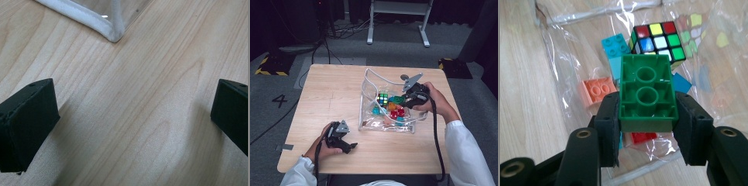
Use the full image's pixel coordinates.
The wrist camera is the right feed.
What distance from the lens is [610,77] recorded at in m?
0.235

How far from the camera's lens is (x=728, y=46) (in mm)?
293

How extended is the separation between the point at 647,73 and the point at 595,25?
7.91 inches

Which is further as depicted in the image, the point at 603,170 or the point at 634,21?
the point at 634,21

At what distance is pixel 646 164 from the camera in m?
0.227

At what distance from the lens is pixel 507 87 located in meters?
0.226

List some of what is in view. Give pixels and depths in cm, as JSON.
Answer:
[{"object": "colour cube puzzle", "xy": [655, 39], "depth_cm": 20.7}, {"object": "green brick", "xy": [647, 91], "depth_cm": 8.6}]

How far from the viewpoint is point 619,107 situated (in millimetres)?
85

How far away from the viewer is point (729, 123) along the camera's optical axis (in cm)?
26.0

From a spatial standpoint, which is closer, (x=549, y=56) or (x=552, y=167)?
(x=552, y=167)

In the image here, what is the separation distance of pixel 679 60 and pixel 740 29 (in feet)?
0.653

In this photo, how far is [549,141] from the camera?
21.9cm

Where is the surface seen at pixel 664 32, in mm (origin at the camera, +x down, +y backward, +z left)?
(-77, -211, -52)

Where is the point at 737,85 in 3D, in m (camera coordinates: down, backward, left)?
(-0.013, -0.278, -0.195)

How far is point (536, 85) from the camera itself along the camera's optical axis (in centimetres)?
23.1

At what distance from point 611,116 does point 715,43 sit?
0.960 feet

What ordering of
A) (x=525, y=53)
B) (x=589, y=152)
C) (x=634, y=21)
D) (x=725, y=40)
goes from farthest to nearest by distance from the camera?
1. (x=725, y=40)
2. (x=634, y=21)
3. (x=525, y=53)
4. (x=589, y=152)

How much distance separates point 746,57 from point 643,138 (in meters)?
0.247
